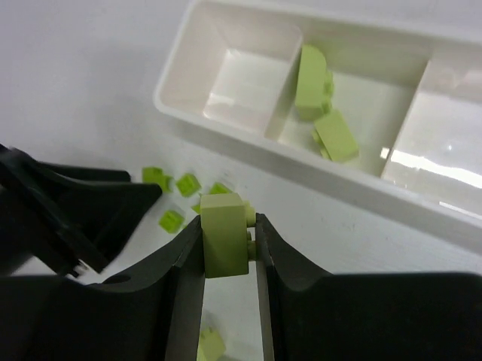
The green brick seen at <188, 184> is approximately 2 centimetres in width.
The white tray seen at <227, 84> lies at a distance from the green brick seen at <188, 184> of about 10 centimetres.
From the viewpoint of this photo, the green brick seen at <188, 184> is 27 centimetres away.
